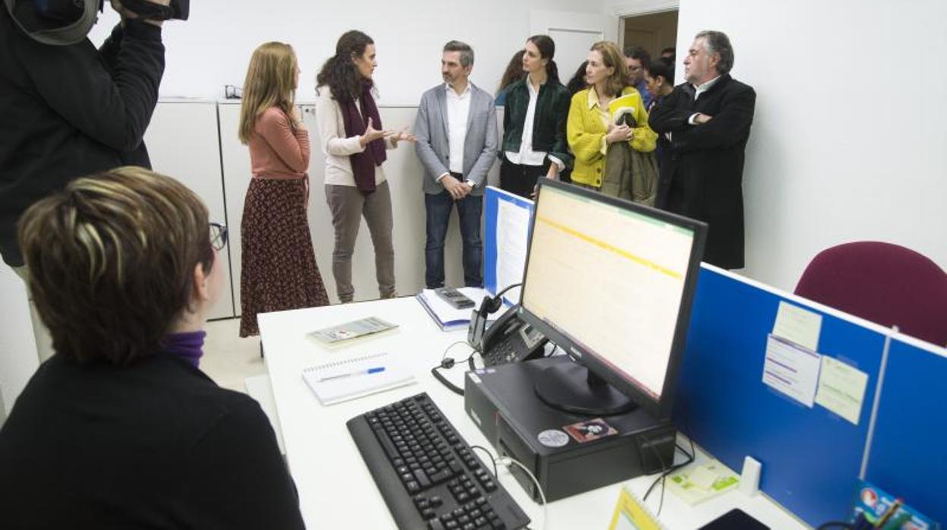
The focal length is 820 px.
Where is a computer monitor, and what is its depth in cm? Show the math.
Pixel: (610, 298)
Opposite edges: (596, 193), (623, 411)
Span in the image = √((623 − 596)² + (411 − 193)²) = 220 px
Actual span ≈ 37.2 cm
Depth = focal length × actual span / span in the image = 820 × 37.2 / 220 = 138.7 cm
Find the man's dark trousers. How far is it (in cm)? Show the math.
Pixel: (439, 233)
Opposite edges: (443, 285), (445, 190)
Span in the image = √((445 − 443)² + (285 − 190)²) = 95 px
Actual span ≈ 46.0 cm
Depth = focal length × actual span / span in the image = 820 × 46.0 / 95 = 397.1 cm
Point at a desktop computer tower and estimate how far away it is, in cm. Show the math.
Pixel: (562, 433)
Opposite edges: (464, 397), (663, 468)
Span in the image = √((663 − 464)² + (468 − 397)²) = 211 px
Actual span ≈ 35.1 cm
Depth = focal length × actual span / span in the image = 820 × 35.1 / 211 = 136.4 cm
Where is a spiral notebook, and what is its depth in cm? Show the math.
Pixel: (357, 376)
Opposite edges: (306, 384), (409, 370)
Span in the image = √((409 − 306)² + (384 − 370)²) = 104 px
Actual span ≈ 21.3 cm
Depth = focal length × actual span / span in the image = 820 × 21.3 / 104 = 167.9 cm
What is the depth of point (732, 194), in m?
3.149
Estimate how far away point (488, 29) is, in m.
5.045
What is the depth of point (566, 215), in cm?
150.8
